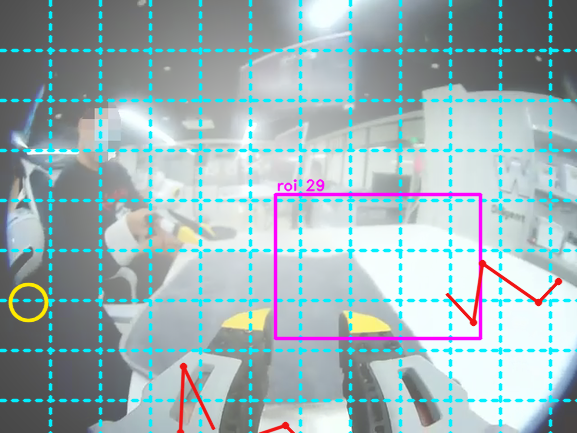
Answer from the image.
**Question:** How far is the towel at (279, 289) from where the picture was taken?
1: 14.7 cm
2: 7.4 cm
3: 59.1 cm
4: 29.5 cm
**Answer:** 4

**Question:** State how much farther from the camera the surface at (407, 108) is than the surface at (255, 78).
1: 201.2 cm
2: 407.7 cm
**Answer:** 1

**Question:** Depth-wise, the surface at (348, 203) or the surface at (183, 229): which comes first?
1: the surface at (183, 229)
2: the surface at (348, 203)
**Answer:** 1

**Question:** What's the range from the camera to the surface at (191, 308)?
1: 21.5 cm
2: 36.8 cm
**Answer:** 1

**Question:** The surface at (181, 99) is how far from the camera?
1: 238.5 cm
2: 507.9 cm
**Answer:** 1

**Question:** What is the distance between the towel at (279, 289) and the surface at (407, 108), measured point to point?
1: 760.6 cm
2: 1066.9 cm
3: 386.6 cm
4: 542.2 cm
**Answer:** 3

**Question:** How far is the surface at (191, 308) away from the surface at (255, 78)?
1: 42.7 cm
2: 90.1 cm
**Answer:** 2

